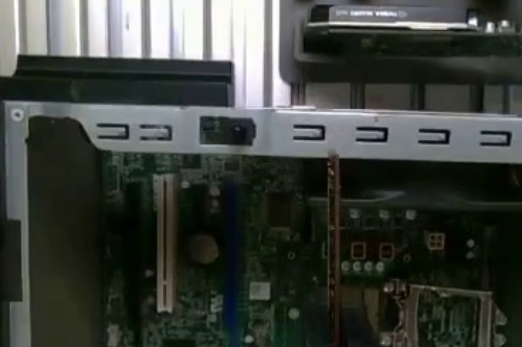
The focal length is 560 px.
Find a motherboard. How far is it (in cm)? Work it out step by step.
Pixel: (223, 265)
Endpoints: (106, 274), (485, 271)
Size in the image = sqrt((485 - 106)**2 + (274 - 271)**2) = 379 px
Actual size ~ 24.6 cm
Depth = focal length * actual size / size in the image = 560 * 24.6 / 379 = 36.3 cm
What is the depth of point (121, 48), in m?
0.357
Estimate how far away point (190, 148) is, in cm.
19.8
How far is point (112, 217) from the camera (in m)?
0.357
